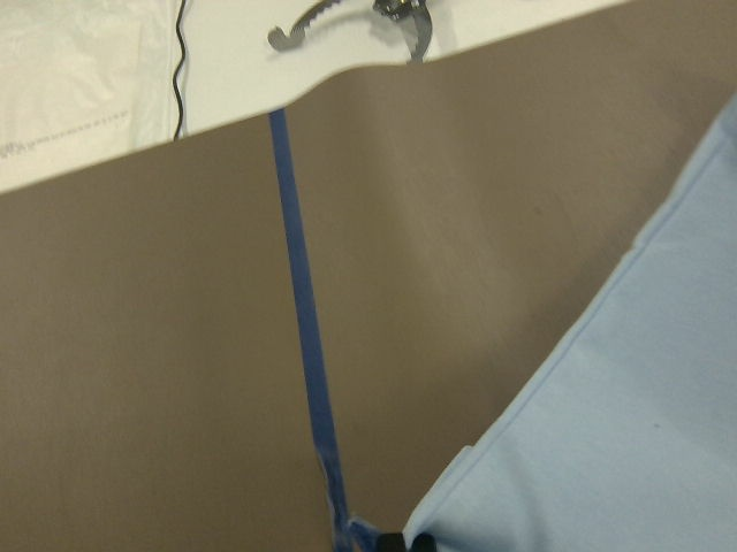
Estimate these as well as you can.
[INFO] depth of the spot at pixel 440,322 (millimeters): 244
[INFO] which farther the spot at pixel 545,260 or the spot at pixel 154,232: spot at pixel 154,232
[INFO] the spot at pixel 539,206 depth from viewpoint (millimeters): 261
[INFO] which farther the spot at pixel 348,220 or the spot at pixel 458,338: spot at pixel 348,220
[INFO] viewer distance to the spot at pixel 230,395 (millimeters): 250
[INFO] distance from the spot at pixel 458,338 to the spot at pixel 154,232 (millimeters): 181
